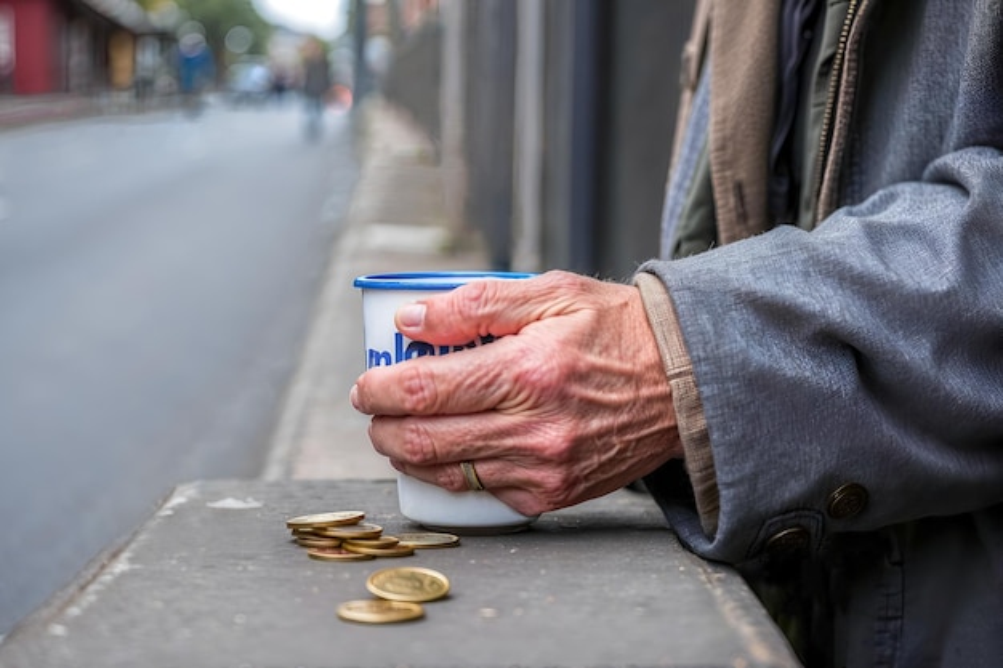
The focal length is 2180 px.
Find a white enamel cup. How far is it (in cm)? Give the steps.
Position in the image: (399, 351)
Edge pixels: (399, 274), (463, 531)
Span in the image = √((463 - 399)² + (531 - 274)²) = 265 px
Real span ≈ 11.4 cm
Distance = focal length × real span / span in the image = 2180 × 11.4 / 265 = 93.8 cm
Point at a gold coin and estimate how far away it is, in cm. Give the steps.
Position in the image: (380, 611)
Edge pixels: (338, 611), (423, 611)
Span in the image = 423 - 338 = 85 px
Real span ≈ 3.2 cm
Distance = focal length × real span / span in the image = 2180 × 3.2 / 85 = 82.1 cm
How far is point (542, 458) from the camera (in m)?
0.918
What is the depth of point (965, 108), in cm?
95.9
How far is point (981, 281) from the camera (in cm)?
90.5
